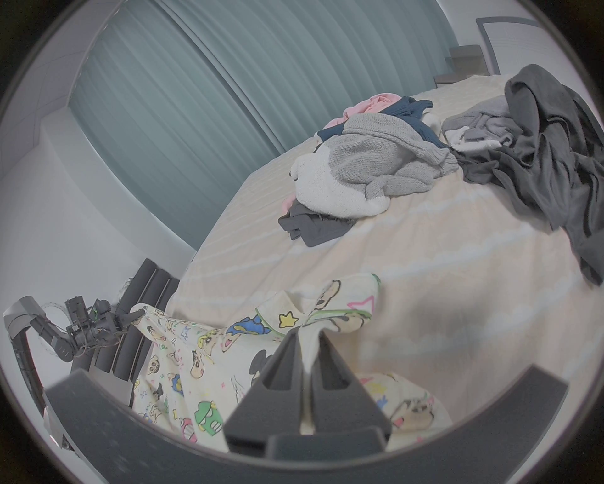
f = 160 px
Camera-to-spot at pixel (245, 126) range?
About 100.6 centimeters.

What is the distance between the camera and the spot at pixel (366, 206)?
About 20.5 centimeters.

Camera-to-spot at pixel (208, 150) range?
About 112.4 centimeters.

Is the spot at pixel (206, 365) or the spot at pixel (361, 120) the nearer one?
The spot at pixel (206, 365).

What's the camera's distance to the spot at pixel (187, 139)?
About 103.3 centimeters.

What's the spatial distance between the spot at pixel (206, 365) and the spot at pixel (245, 126)?
About 134.1 centimeters.

